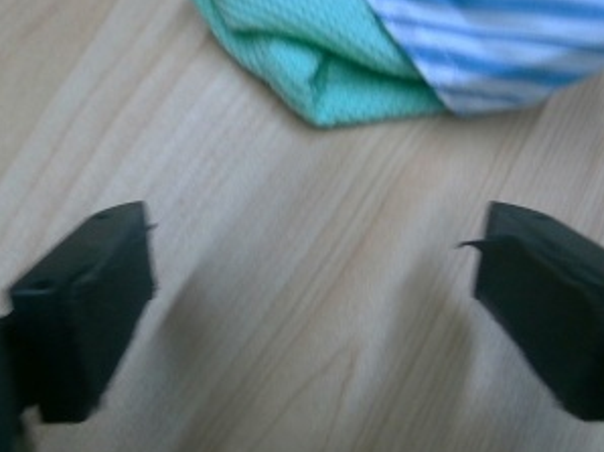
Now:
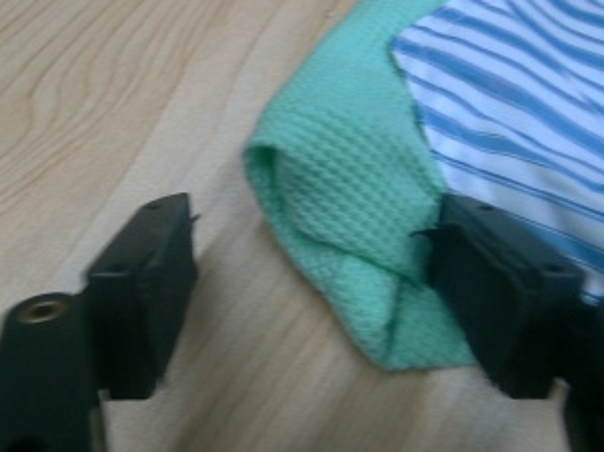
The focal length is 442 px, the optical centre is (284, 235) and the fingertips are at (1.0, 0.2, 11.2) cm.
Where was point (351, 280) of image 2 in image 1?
[285, 55]
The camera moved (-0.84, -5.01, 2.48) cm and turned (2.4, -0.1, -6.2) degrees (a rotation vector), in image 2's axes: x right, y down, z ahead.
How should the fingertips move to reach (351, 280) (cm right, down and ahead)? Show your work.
In image 1: (285, 55)
Lens distortion: small
Without the rotation = (285, 55) rotated by (-2.4, 0.1, 6.2) degrees = (304, 77)
Shift in y = 77 - 280 = -203 px
Pixels from centre = 77 - 235 = -158 px
Depth = (focal length * move down - pixels from centre * move ahead) / shift = (442 * (-5.01) - (-158) * 2.48) / (-203) = (-2214.42 - (-391.84)) / (-203) = -1822.58 / (-203) = 9.0 cm
Right of the camera = (x - centre x) * depth / focal length = (351 - 284) * 9.0 / 442 = 1.4 cm
Down from the camera = (y - centre y) * depth / focal length = (280 - 235) * 9.0 / 442 = 0.9 cm
From the fingertips = (right, down, depth) - fingertips = (1.4, 0.9, 9.0) - (1.0, 0.2, 11.2) = (0.4, 0.7, -2.2) cm
Between the fingers? yes
